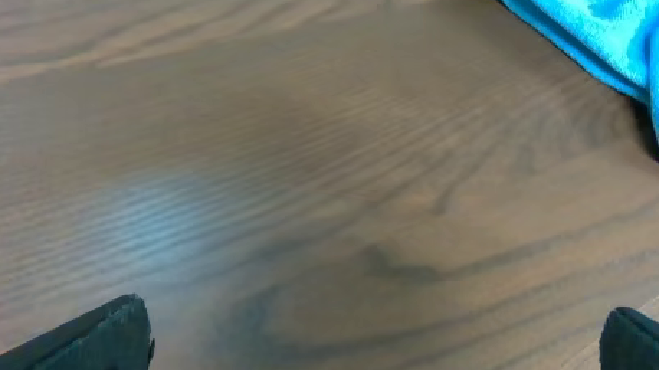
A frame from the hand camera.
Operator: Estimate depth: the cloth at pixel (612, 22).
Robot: 35.5 cm
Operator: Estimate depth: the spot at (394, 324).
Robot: 24.3 cm
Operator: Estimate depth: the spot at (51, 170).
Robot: 28.2 cm
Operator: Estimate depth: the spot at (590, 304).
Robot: 25.8 cm
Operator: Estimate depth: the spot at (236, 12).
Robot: 38.9 cm
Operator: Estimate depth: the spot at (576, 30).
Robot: 36.4 cm
